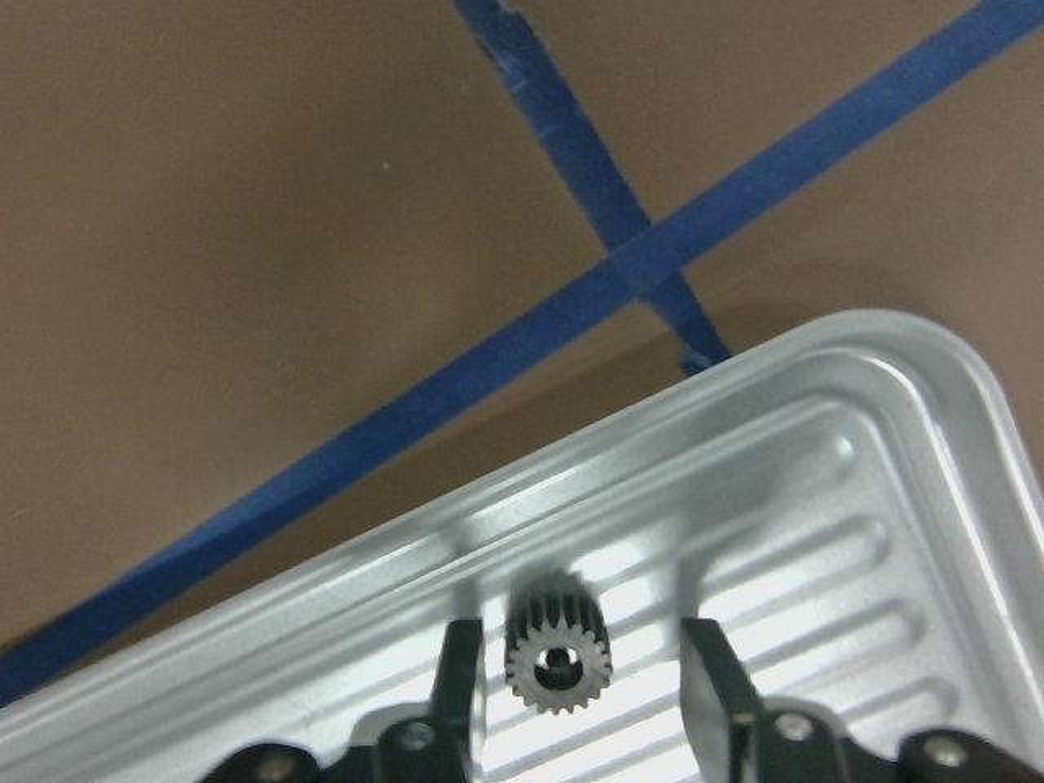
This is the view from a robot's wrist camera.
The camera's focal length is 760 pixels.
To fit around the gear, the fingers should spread 20 millimeters.
